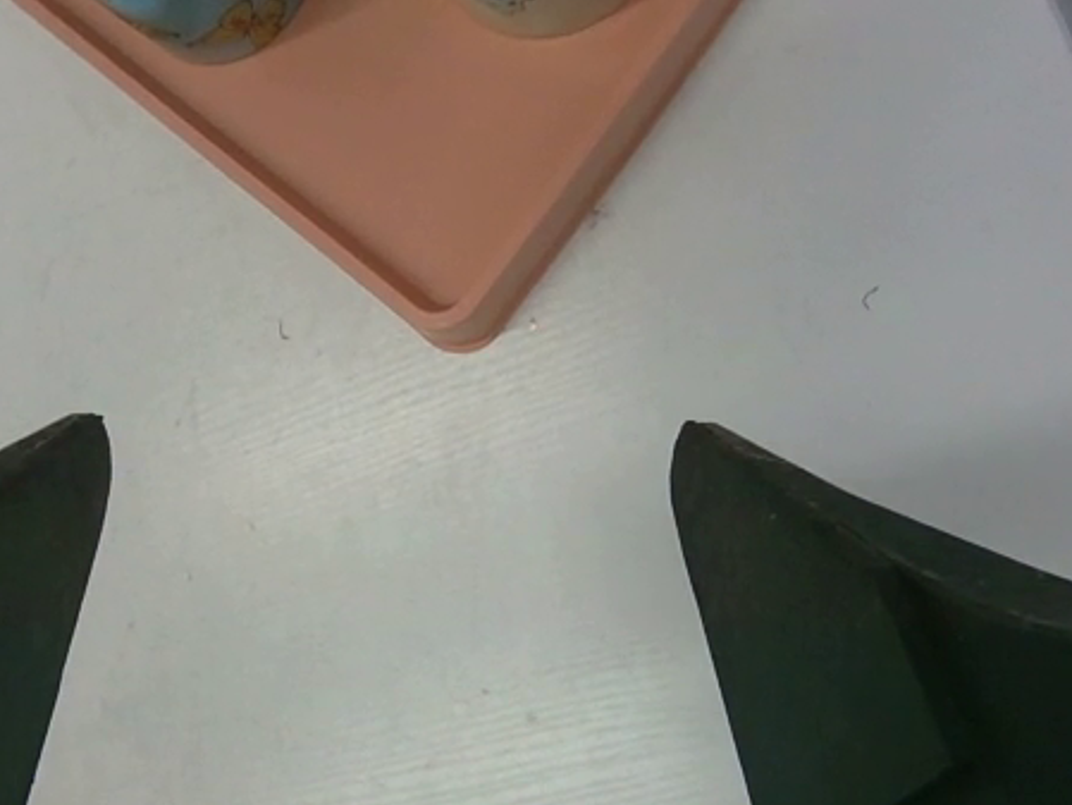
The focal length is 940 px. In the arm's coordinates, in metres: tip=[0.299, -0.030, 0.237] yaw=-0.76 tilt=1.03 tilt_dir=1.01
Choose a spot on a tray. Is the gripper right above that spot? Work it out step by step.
Tray: at (438, 158)
Going straight down, the gripper lands at: (579, 442)
Offset right in the picture ≈ -0.054 m
Offset up in the picture ≈ 0.117 m
Picture right, in the arm's axes = (cos(yaw), sin(yaw)) = (cos(-0.76), sin(-0.76)) = (0.725, -0.689)
Picture up, in the arm's axes = (-sin(yaw), cos(yaw)) = (0.689, 0.725)
Move = offset right × picture right + offset up × picture up = -0.054 × (0.725, -0.689) + 0.117 × (0.689, 0.725) = (0.041, 0.122) m
New position = tip + move = (0.299, -0.030) + (0.041, 0.122) = (0.340, 0.092) m
Length of the move = √(0.041² + 0.122²) = 0.129 m
Lined up (within 0.02 m)? 0.129 ≥ 0.02, so no
